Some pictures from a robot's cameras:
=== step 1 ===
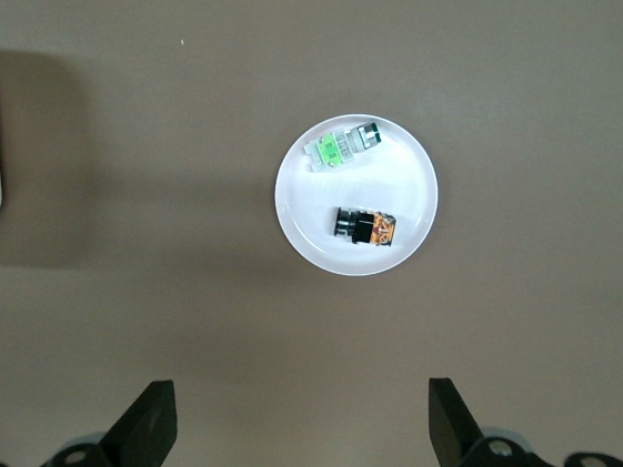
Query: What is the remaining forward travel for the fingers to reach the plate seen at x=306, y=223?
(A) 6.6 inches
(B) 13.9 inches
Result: (B) 13.9 inches
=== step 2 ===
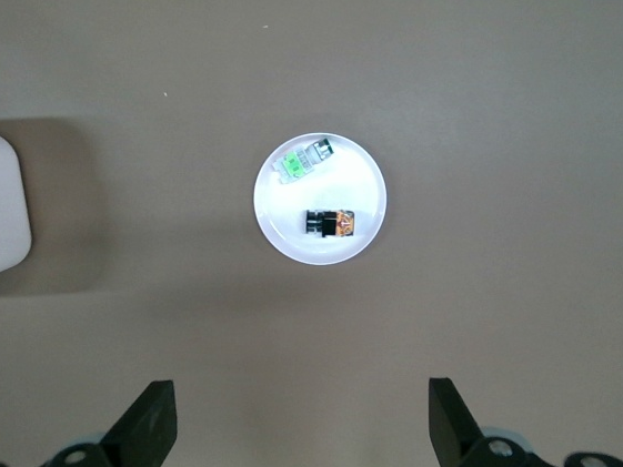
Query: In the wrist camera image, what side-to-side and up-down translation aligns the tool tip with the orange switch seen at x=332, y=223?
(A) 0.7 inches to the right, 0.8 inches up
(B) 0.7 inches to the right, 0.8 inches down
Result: (A) 0.7 inches to the right, 0.8 inches up
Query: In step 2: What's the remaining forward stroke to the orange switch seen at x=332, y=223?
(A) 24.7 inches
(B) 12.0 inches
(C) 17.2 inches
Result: (C) 17.2 inches
